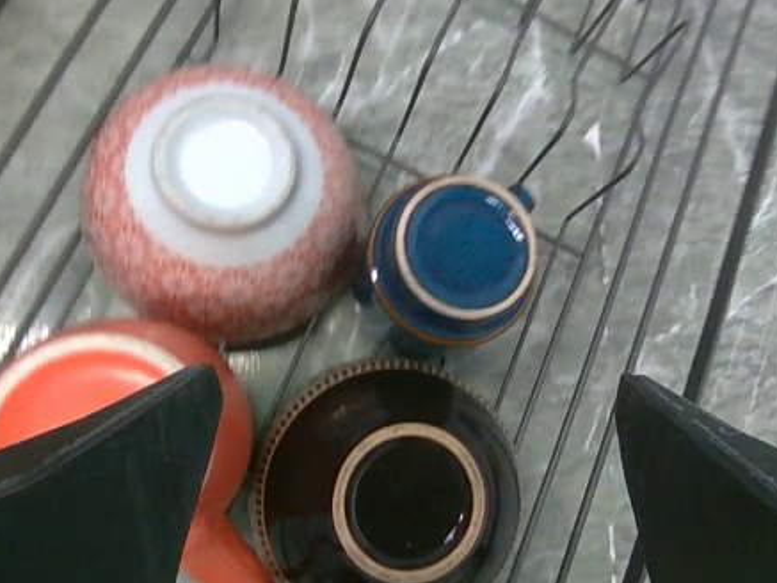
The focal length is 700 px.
**If some code reports x(the orange mug) < x(the blue cup) for this photo, which way across the image, right or left, does its x-axis run?**
Right.

**If a robot asked for the item further left, in the camera's view, chose wrongly, which did it take, the orange mug or the blue cup?**
The blue cup.

